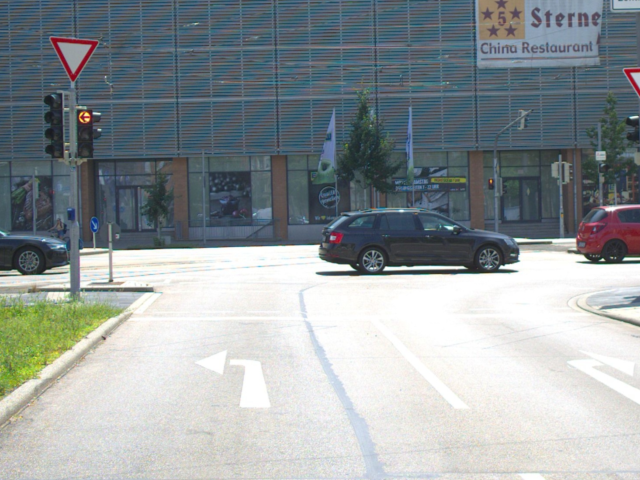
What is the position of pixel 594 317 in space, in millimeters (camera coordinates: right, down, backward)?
(4096, 1146, -22253)

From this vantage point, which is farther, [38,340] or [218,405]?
[38,340]

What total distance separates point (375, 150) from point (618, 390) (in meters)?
59.0

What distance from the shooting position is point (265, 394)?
503 inches

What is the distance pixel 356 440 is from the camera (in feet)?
34.0

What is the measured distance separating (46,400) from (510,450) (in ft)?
14.2

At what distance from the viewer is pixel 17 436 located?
10.5 m

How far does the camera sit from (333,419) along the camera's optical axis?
11343mm

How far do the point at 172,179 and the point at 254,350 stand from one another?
181 feet

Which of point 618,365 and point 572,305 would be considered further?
point 572,305

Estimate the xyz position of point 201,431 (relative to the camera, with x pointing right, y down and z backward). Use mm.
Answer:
(-842, 1345, -10611)

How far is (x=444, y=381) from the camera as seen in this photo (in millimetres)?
13987

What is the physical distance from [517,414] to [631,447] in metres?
1.70

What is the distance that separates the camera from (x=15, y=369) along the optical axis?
13.7m

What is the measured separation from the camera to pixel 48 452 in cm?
979

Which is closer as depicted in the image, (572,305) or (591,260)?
(572,305)

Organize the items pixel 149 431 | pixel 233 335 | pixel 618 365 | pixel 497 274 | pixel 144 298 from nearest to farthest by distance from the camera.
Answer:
pixel 149 431 < pixel 618 365 < pixel 233 335 < pixel 144 298 < pixel 497 274

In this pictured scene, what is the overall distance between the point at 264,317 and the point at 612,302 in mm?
6424

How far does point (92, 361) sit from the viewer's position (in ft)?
50.9

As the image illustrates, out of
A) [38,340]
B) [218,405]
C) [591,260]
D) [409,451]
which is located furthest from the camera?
[591,260]

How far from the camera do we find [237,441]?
1012 cm

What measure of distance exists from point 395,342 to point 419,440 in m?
7.77

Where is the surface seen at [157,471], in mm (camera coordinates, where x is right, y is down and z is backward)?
(-984, 1395, -9104)
